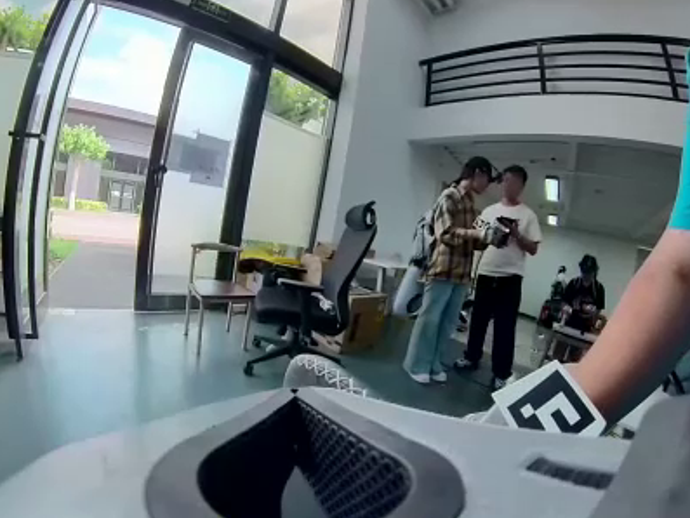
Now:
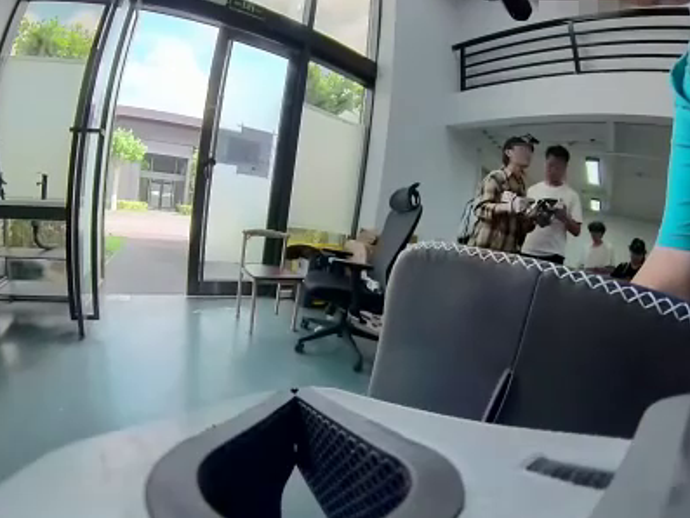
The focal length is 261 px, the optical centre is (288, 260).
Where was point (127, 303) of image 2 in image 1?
[72, 317]
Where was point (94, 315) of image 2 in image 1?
[33, 334]
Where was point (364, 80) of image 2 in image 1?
[327, 91]
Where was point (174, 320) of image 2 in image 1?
[121, 337]
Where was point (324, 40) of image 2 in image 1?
[289, 47]
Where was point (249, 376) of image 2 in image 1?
[199, 398]
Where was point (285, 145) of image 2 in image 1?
[243, 154]
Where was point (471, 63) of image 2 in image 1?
[437, 79]
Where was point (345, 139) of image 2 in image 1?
[305, 150]
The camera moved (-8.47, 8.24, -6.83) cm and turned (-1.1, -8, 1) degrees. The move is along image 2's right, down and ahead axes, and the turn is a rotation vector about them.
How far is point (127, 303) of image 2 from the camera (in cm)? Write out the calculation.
In image 1: (72, 317)
Lens distortion: too large to triangulate
Depth by eye ≈ 186.8 cm
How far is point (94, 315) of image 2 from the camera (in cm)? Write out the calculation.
In image 1: (33, 334)
Lens distortion: too large to triangulate
Depth by eye ≈ 137.6 cm
